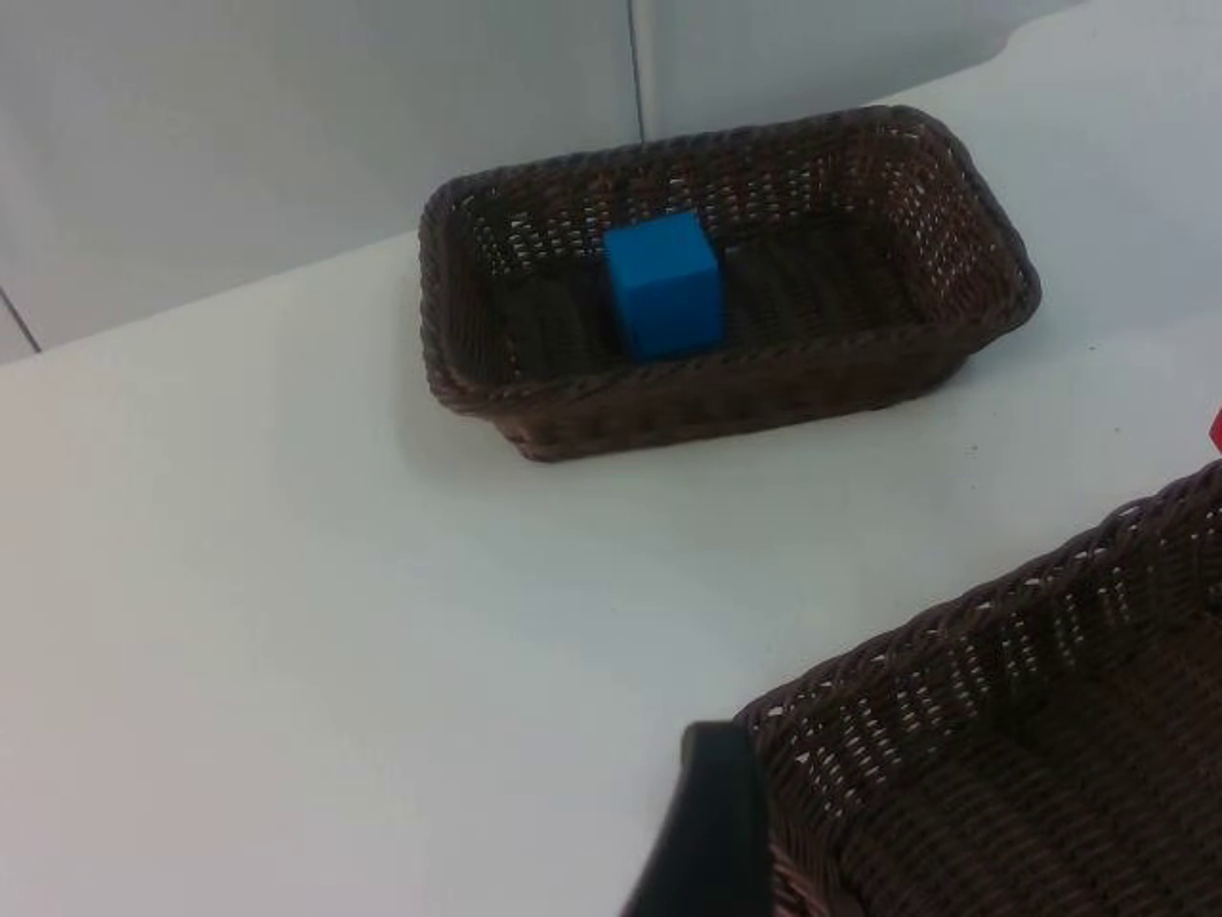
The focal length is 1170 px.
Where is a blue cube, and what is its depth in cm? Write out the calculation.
Location: (667, 285)
Endpoints: (614, 299), (720, 276)
Span in pixels = √((720 − 614)² + (299 − 276)²) = 108 px
Physical span ≈ 5.5 cm
Distance from the camera = focal length × physical span / span in pixels = 1170 × 5.5 / 108 = 59.6 cm
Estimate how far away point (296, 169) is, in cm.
69.1
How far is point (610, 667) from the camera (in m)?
0.52
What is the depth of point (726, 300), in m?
0.65
